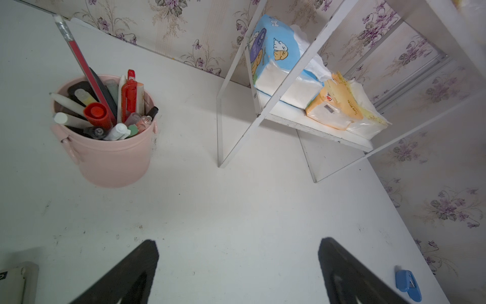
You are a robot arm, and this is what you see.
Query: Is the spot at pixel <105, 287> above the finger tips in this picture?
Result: No.
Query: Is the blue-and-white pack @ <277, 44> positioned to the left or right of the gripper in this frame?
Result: Looks like right.
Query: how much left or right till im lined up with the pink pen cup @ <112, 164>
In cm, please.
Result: From here, 15.1 cm left.
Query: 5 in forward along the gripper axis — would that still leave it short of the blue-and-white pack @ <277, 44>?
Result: yes
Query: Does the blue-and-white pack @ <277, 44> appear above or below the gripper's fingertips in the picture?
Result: In the picture, the blue-and-white pack @ <277, 44> is above the gripper's fingertips.
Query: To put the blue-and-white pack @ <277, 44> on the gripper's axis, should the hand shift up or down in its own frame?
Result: The gripper should go up.
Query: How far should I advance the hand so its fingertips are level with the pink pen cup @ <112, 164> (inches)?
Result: Approximately 4.4 in.
